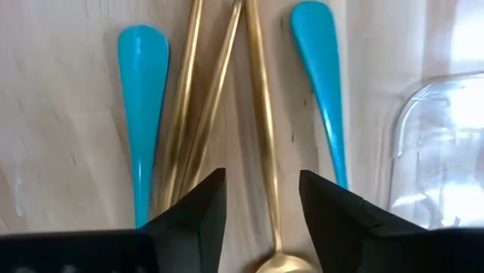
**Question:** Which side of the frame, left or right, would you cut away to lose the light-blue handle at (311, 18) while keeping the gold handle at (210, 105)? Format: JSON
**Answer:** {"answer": "right"}

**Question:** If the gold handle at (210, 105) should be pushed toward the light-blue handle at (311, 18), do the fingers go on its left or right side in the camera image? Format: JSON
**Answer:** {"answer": "left"}

